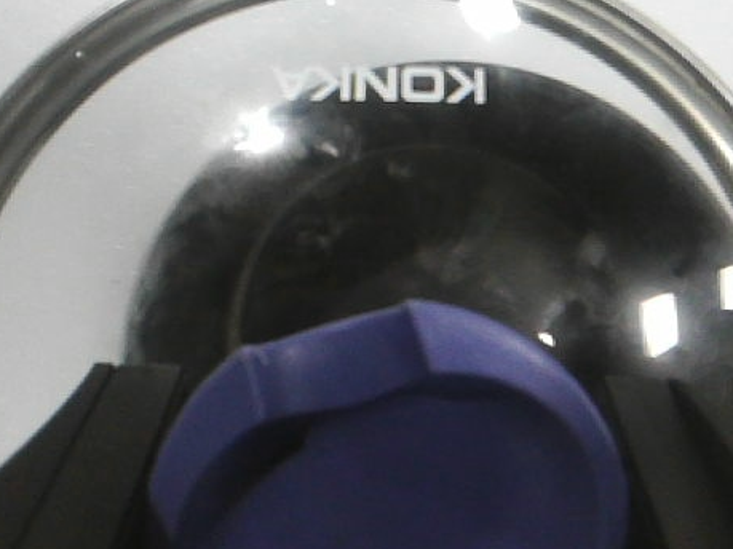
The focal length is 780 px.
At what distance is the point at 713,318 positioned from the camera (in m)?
0.20

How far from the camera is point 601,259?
20.0 centimetres

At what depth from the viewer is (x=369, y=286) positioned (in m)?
0.20

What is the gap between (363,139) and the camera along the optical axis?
203 millimetres

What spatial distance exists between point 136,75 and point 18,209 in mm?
67

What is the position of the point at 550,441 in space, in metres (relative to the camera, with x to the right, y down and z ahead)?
(0.020, 0.018, 0.085)

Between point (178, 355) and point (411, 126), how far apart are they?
0.08 m

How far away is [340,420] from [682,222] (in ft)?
0.47

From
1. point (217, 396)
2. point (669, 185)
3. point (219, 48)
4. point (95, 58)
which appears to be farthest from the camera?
point (219, 48)

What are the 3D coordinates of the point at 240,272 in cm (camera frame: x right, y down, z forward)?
(-3.3, -0.1, 20.4)

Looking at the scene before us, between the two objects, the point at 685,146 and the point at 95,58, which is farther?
the point at 685,146

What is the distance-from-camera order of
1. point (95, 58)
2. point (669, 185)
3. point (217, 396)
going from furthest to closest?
point (669, 185) > point (95, 58) > point (217, 396)

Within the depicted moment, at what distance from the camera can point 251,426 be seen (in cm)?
8.2

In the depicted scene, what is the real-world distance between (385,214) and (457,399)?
11.9 centimetres

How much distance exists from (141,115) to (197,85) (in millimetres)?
25

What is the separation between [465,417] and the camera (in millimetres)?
86

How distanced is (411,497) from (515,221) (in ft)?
0.41

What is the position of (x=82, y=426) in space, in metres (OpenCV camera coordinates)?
(-0.032, 0.017, 0.091)

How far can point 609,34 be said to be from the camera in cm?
18.2

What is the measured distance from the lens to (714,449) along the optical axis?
0.09 meters

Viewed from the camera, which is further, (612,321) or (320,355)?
(612,321)

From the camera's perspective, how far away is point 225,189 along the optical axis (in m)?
0.20
